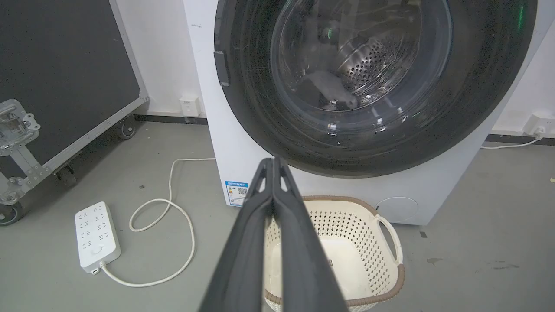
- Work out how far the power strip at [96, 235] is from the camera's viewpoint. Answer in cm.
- 62.0 centimetres
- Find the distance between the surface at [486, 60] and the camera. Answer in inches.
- 12.7 inches
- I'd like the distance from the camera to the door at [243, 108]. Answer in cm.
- 43.8 centimetres
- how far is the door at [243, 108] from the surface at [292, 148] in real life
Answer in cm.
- 13.8 centimetres
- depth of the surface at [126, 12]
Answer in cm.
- 90.9 centimetres
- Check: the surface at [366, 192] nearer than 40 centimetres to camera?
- No
